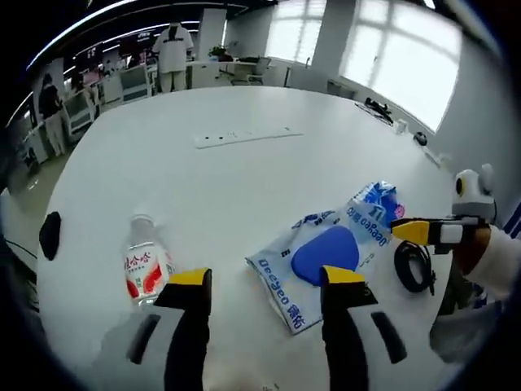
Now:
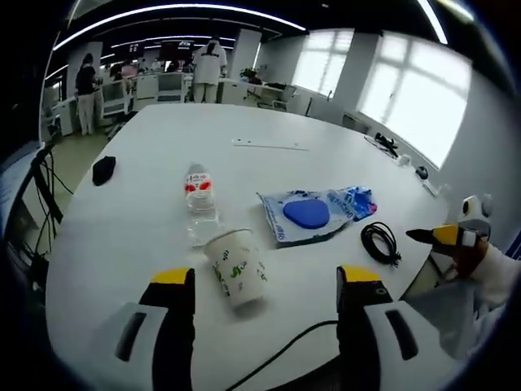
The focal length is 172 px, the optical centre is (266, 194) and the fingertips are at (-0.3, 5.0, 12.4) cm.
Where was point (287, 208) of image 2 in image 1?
[298, 259]
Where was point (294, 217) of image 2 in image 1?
[311, 276]
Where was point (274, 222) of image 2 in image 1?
[284, 304]
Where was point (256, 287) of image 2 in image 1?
out of view
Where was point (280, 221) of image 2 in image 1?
[292, 294]
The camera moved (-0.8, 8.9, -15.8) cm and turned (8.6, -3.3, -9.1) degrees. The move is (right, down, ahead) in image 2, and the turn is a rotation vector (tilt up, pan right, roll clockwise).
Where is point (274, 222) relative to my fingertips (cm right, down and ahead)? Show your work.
In image 1: (284, 304)
Lens distortion: too large to triangulate
Estimated depth: about 28.9 cm
Right of the camera: about 1.5 cm
Down from the camera: about 4.8 cm
From the fingertips = (right, down, depth) - fingertips = (1.5, 4.8, 28.9) - (-0.3, 5.0, 12.4) = (1.8, -0.2, 16.5) cm
Would the fingertips close on that exact spot? no
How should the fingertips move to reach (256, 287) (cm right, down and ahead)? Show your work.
In image 1: out of view, so can't triangulate
Estimated depth: about 16.4 cm
Right of the camera: about -1.1 cm
Down from the camera: about 10.0 cm
From the fingertips = (right, down, depth) - fingertips = (-1.1, 10.0, 16.4) - (-0.3, 5.0, 12.4) = (-0.8, 5.0, 4.0) cm
Would the fingertips close on that exact spot? no
